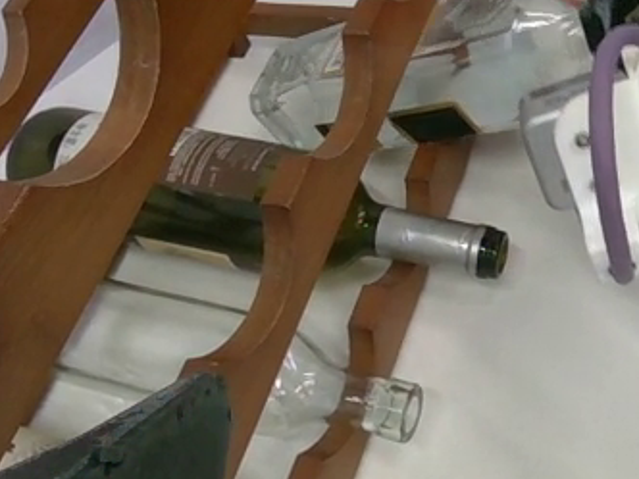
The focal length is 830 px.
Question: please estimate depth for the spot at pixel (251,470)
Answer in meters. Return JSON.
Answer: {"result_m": 0.424}

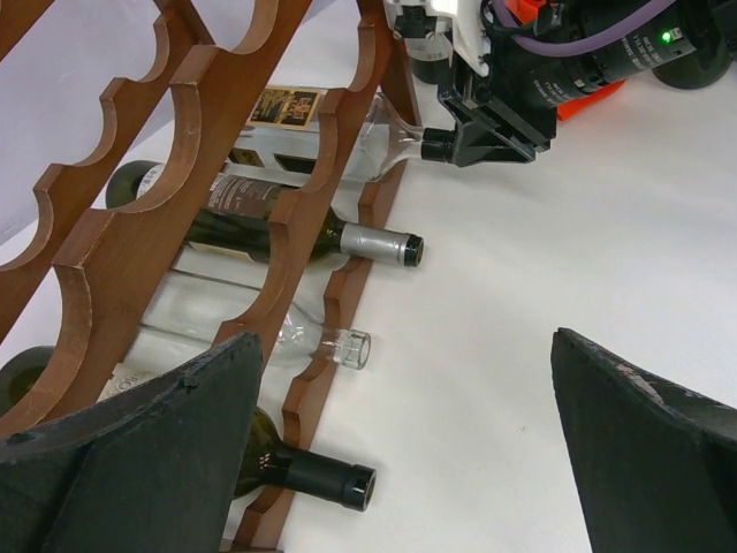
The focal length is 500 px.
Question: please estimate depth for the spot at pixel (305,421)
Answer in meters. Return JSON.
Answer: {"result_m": 0.388}

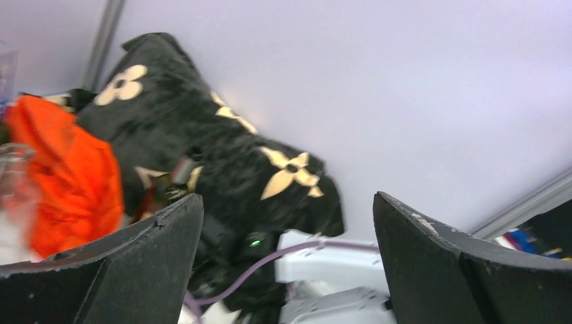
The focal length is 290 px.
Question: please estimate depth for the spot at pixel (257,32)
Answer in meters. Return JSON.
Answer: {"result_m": 0.662}

